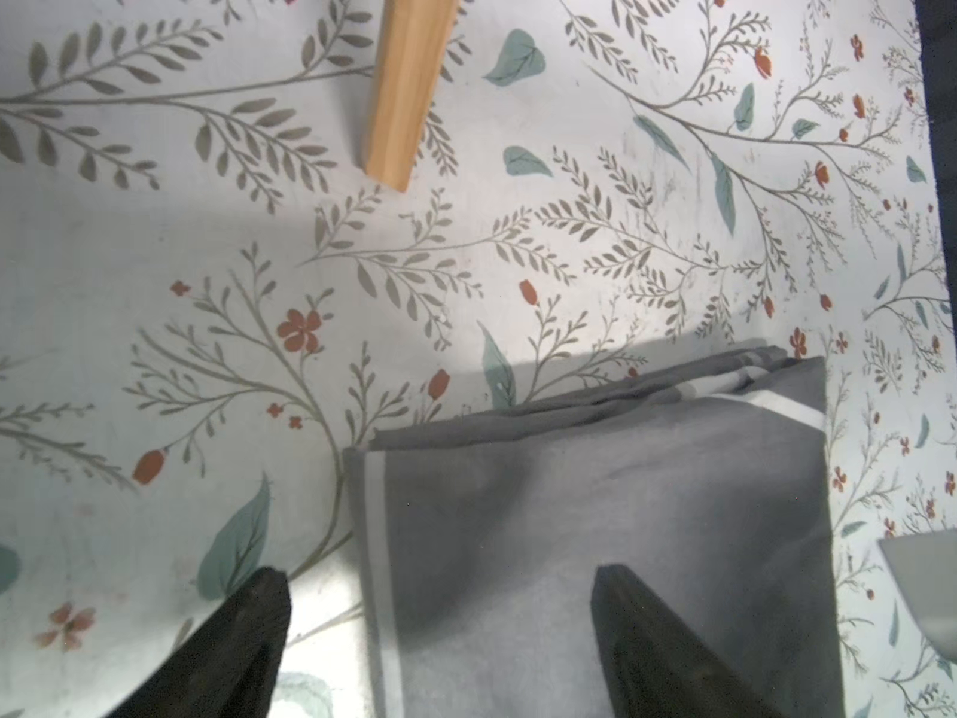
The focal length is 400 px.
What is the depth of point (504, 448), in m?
0.132
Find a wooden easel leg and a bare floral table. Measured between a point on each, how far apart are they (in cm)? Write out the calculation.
Wooden easel leg: at (408, 93), depth ~ 10.5 cm
Bare floral table: at (110, 216), depth ~ 10.5 cm
Difference across the image ~ 8.3 cm
Depth difference = 10.5 - 10.5 = 0.0 cm
Straight-line distance = sqrt(difference across the image**2 + depth difference**2) = sqrt(8.3**2 + 0.0**2) = 8.3 cm
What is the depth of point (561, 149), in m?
0.166
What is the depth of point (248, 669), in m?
0.079
